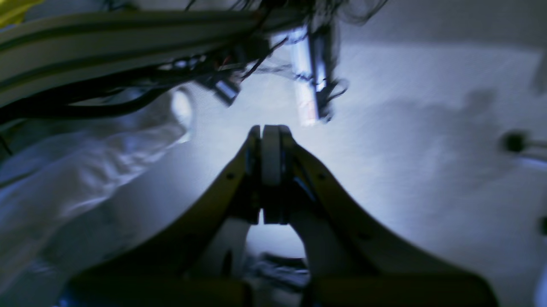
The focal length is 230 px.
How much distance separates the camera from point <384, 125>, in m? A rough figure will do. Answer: 0.60 meters or so.
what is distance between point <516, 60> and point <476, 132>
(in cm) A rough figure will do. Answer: Approximately 15 centimeters.
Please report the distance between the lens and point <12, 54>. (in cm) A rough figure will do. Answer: That's 21 centimeters.
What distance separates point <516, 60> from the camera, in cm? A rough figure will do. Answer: It's roughly 46 centimeters from the lens.
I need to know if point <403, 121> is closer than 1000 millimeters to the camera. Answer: yes
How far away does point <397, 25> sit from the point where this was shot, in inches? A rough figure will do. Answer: Roughly 20 inches from the viewpoint.
